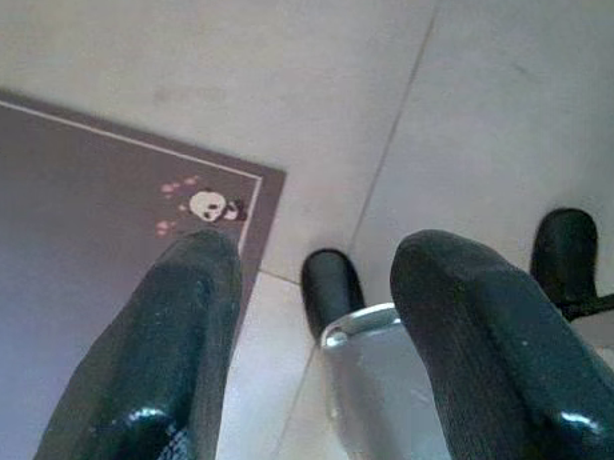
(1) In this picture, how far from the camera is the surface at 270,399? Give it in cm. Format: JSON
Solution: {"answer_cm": 70.4}
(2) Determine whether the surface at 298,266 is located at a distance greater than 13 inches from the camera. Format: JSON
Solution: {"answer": true}
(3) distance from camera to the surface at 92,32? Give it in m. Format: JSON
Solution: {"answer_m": 0.652}
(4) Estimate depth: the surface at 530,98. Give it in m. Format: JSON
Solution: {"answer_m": 0.648}
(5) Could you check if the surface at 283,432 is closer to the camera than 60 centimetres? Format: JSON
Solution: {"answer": false}
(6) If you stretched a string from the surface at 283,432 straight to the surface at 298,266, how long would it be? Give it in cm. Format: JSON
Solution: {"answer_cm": 22.5}
